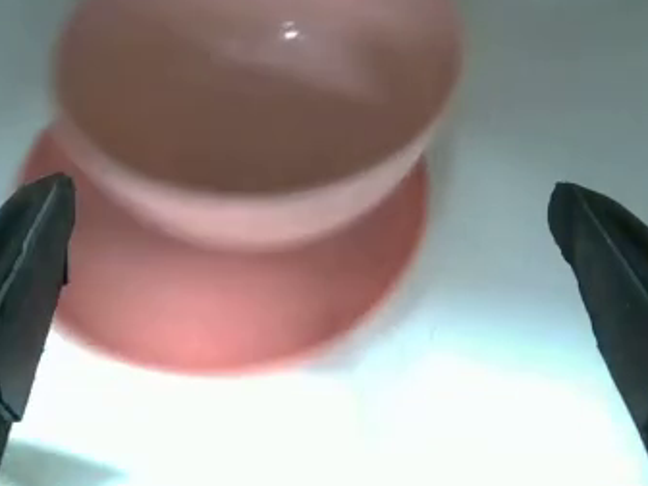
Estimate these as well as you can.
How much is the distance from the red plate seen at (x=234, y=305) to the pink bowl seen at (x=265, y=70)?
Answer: My estimate is 12.7 centimeters.
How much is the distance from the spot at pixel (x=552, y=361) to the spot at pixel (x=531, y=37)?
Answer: My estimate is 17.3 centimeters.
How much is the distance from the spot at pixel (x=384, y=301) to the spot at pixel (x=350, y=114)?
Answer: My estimate is 9.4 centimeters.
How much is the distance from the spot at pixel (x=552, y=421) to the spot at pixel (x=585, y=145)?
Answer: My estimate is 13.0 centimeters.
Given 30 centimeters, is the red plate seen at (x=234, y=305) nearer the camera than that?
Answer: yes
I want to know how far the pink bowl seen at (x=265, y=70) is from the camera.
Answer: 31.2 centimeters.
